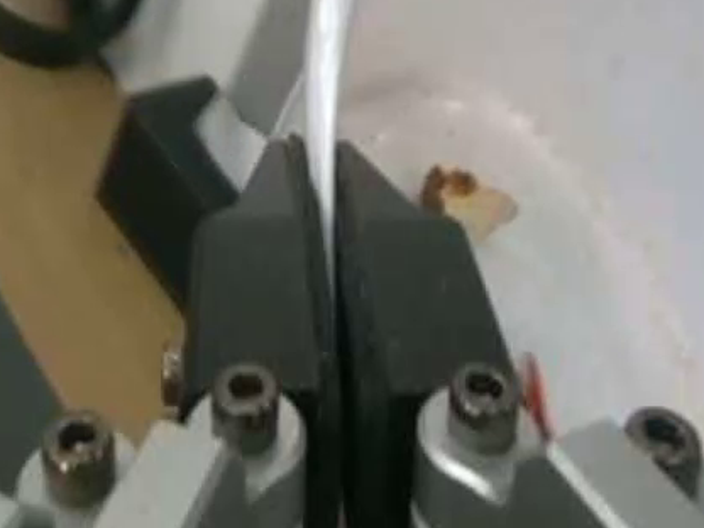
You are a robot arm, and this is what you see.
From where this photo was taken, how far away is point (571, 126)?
It's roughly 23.5 cm from the lens.
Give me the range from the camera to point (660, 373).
The camera is 23.6 cm from point (660, 373).
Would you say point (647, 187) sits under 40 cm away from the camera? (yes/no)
Yes.
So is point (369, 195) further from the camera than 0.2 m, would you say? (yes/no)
No.
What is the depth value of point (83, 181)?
That's 78.6 cm.
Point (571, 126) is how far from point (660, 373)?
Looks like 5.6 cm.
